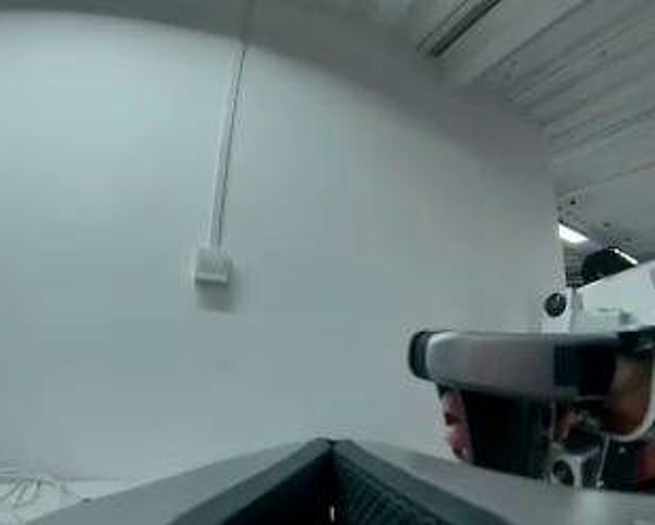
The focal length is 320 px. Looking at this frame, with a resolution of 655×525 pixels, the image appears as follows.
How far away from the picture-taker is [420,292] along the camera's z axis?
115.1 cm

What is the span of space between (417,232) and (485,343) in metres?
1.114

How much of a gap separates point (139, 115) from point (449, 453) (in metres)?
1.592

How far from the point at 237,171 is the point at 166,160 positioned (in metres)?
0.205

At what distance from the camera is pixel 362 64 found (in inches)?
48.76

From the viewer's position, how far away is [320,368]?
0.929 metres

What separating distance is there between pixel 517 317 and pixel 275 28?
5.355ft

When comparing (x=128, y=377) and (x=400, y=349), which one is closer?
(x=128, y=377)

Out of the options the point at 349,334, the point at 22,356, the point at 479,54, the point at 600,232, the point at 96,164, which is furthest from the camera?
the point at 600,232

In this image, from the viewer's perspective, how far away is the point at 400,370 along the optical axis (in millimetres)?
1057

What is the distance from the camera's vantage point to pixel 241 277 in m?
0.877

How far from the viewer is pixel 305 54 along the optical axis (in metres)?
1.118

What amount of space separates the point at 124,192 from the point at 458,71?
152.6 centimetres

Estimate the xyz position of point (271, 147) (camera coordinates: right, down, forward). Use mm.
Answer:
(-177, -367, 987)

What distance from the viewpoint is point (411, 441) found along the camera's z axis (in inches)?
40.39

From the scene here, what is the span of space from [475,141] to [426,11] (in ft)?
2.154

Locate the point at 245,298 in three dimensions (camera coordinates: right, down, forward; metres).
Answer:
(-0.228, 0.100, 0.871)

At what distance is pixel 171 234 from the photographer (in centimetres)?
81.1

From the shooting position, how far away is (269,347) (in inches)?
34.40

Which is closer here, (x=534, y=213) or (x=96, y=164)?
(x=96, y=164)

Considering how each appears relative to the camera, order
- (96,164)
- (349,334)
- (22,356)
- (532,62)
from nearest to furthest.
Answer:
(22,356)
(96,164)
(349,334)
(532,62)

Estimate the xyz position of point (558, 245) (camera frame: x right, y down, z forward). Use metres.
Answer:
(1.388, -0.121, 1.712)

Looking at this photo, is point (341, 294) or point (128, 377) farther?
point (341, 294)
